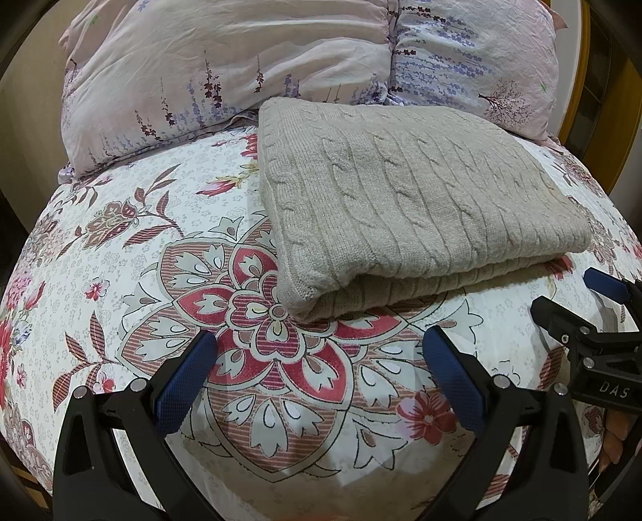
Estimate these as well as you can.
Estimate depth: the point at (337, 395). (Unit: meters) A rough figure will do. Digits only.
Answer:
0.09
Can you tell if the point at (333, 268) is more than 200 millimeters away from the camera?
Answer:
No
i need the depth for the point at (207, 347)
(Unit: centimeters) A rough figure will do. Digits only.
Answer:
10
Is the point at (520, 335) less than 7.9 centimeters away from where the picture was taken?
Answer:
No
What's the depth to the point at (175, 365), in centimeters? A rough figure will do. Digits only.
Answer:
8
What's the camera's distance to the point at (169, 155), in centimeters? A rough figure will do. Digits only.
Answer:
24
